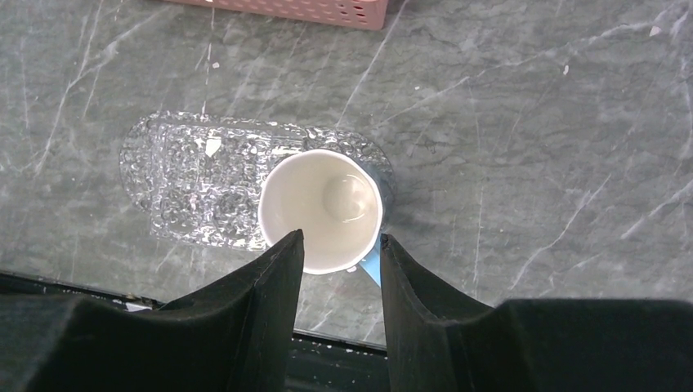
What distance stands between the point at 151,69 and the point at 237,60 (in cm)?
9.6

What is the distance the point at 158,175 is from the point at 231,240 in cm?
12.1

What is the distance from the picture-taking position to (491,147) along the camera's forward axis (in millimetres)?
322

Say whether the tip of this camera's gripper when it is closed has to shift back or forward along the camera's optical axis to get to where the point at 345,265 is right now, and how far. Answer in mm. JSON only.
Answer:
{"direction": "forward", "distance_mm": 82}

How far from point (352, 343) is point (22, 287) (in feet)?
1.277

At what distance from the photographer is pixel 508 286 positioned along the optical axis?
1.075 feet

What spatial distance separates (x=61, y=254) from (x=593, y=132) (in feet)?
1.851

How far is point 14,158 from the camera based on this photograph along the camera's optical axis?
0.400 metres

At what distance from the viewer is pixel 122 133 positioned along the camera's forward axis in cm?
37.8

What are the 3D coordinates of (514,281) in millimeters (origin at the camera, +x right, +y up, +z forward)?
(150, -81, 327)

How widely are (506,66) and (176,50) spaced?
32.4cm

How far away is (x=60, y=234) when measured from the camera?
0.398 metres

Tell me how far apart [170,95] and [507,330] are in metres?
0.408

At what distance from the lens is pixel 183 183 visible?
1.066ft

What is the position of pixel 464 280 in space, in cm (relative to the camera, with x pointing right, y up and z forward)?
(10.5, -8.1, 33.4)

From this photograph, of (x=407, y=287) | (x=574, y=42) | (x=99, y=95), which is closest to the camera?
(x=407, y=287)

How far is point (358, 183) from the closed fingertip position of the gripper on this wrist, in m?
0.183

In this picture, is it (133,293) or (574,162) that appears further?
(133,293)

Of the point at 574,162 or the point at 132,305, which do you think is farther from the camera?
the point at 132,305

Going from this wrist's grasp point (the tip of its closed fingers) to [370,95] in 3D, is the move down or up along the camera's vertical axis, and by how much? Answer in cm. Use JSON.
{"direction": "up", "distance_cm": 11.3}

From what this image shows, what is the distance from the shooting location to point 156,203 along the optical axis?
338 mm

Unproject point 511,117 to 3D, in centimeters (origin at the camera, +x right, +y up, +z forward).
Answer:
(14.3, 7.0, 31.8)

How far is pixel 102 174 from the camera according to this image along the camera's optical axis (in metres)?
0.384

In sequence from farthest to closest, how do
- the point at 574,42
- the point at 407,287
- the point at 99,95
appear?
1. the point at 99,95
2. the point at 574,42
3. the point at 407,287

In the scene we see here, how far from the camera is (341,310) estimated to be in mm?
353

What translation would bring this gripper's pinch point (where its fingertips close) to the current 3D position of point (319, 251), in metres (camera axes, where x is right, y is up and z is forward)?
(-0.018, -0.022, 0.104)

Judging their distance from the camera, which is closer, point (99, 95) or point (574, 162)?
point (574, 162)
